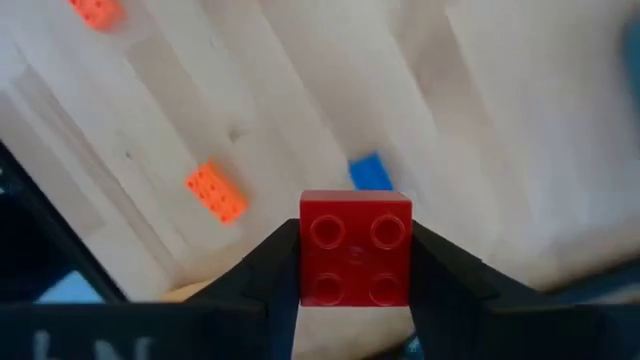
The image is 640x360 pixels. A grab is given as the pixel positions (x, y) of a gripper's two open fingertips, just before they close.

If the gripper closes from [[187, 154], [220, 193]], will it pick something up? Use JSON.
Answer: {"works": false, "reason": "finger_hits_object"}

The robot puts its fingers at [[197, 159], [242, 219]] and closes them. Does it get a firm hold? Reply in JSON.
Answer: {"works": true}

